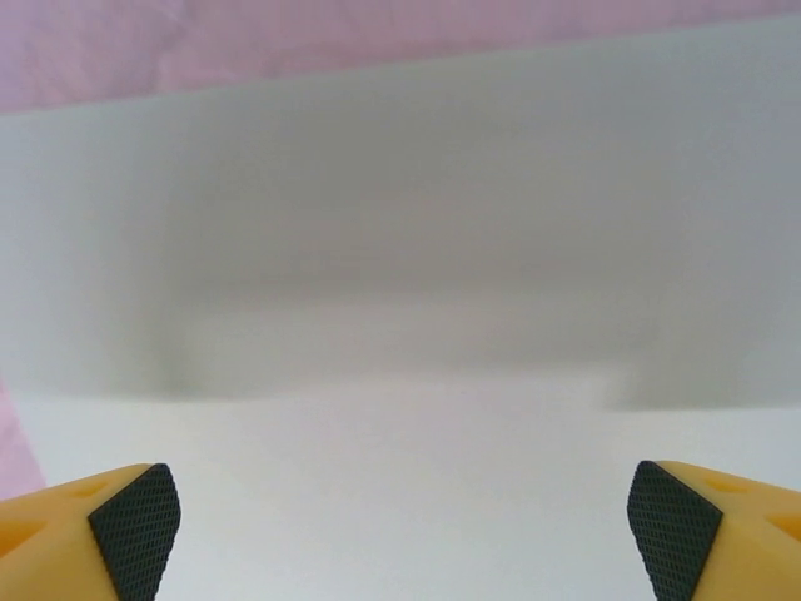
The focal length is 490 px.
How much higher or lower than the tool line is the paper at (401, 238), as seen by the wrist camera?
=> 4.1 centimeters up
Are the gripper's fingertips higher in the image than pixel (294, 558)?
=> yes
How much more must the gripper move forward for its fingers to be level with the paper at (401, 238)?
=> 2.5 centimeters
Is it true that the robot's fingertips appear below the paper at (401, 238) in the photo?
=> yes
